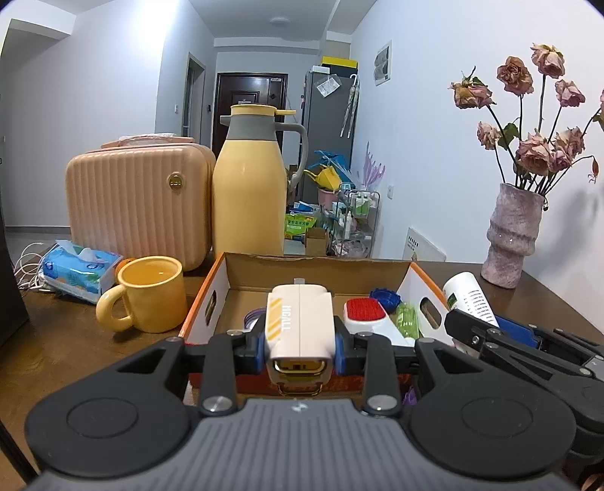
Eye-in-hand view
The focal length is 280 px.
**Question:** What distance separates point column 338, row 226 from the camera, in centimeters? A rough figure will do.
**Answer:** ~229 cm

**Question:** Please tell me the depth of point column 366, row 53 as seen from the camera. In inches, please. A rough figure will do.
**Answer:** ~90 in

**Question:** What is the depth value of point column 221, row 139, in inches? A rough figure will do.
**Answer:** ~169 in

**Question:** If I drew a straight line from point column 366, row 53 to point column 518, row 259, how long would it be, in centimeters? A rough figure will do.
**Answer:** ~267 cm

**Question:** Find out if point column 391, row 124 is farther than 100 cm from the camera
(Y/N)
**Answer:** Y

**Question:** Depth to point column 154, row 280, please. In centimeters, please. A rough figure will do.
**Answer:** ~39 cm

